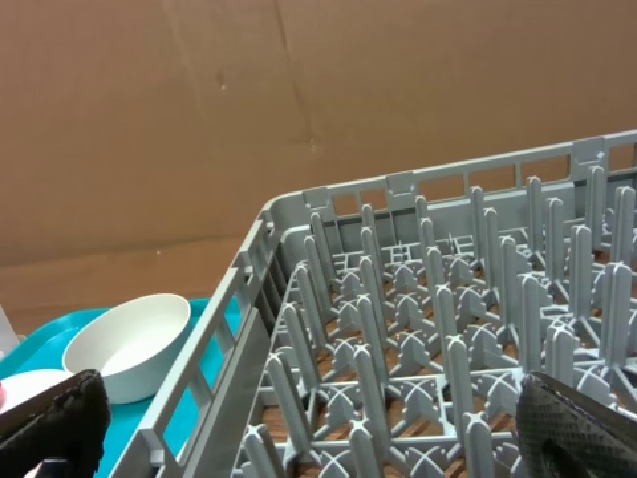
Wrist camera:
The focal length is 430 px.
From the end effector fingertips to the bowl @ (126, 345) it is 407 millimetres.
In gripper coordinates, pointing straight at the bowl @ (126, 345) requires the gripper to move down.
